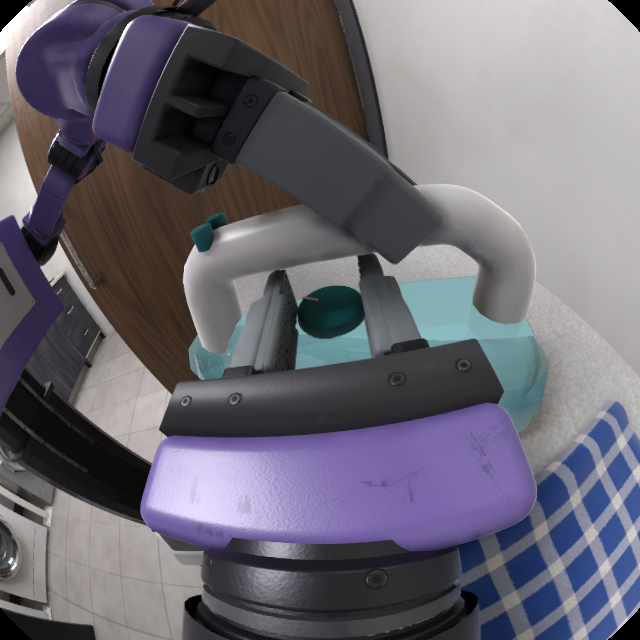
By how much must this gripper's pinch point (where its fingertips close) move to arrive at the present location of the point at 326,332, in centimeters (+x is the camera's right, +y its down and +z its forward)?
(0.0, 2.9, -1.4)

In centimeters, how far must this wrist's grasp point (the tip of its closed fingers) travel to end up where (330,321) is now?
2.7

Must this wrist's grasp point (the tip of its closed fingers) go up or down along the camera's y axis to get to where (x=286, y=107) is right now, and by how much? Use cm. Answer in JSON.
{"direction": "up", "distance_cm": 4.3}

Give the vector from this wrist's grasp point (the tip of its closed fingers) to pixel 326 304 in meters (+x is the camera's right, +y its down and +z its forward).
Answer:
(0.000, 0.014, -0.001)

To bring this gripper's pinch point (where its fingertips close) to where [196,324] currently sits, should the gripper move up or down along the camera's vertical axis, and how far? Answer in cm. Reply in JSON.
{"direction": "down", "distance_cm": 2.6}

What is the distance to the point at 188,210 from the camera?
2.039 ft

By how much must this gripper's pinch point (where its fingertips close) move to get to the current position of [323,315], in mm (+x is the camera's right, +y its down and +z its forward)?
(-2, 20, -8)

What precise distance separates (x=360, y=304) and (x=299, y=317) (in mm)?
35

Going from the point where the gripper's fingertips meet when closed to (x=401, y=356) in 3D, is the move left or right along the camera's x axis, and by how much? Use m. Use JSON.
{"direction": "right", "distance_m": 0.018}

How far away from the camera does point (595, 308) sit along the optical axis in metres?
0.201

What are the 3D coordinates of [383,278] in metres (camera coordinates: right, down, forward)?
(0.029, -0.019, 0.114)

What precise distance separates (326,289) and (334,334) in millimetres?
36

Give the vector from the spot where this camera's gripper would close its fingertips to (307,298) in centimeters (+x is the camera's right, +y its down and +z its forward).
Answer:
(-1.1, 1.0, 0.5)

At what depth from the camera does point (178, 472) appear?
0.050 m

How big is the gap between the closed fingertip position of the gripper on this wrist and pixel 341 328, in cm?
3.2

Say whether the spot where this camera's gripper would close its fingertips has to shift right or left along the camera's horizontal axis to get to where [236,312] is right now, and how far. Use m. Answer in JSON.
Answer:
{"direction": "left", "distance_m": 0.058}

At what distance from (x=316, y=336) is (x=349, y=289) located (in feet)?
0.122

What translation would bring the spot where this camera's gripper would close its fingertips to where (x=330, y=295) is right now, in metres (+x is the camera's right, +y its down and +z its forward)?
(0.003, 0.008, 0.005)

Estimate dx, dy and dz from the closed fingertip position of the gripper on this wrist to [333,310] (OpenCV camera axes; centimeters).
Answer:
(0.4, 1.7, -0.7)

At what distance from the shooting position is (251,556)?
0.031m
